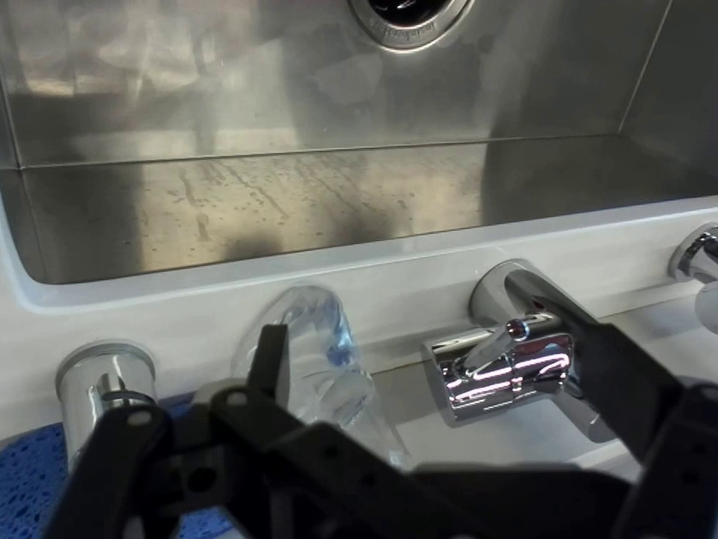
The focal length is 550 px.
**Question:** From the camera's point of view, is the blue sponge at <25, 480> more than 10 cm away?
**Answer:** yes

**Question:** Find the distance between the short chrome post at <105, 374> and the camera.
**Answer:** 24.7 cm

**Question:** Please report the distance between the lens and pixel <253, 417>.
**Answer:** 10.7 cm

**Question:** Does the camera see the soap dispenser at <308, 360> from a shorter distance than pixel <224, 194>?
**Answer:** yes

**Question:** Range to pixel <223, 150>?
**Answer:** 40.7 cm

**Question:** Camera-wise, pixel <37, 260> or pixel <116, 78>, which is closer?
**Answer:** pixel <37, 260>

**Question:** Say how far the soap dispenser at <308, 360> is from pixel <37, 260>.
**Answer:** 14.8 cm

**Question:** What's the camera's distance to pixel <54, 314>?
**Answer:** 23.8 cm

